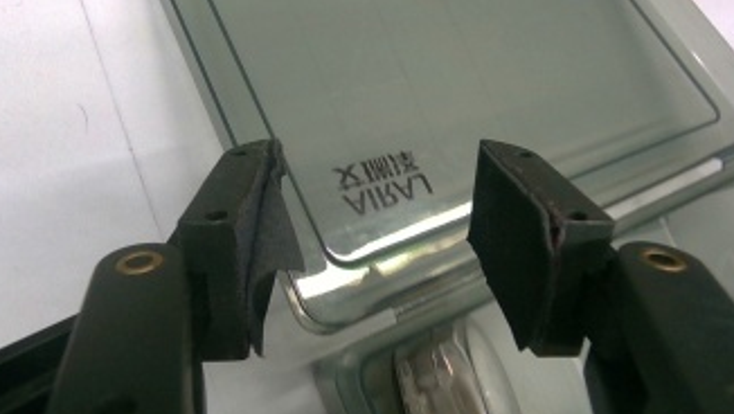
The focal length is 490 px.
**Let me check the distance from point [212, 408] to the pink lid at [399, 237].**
not in this picture

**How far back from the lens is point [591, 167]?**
18.7 cm

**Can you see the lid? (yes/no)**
yes

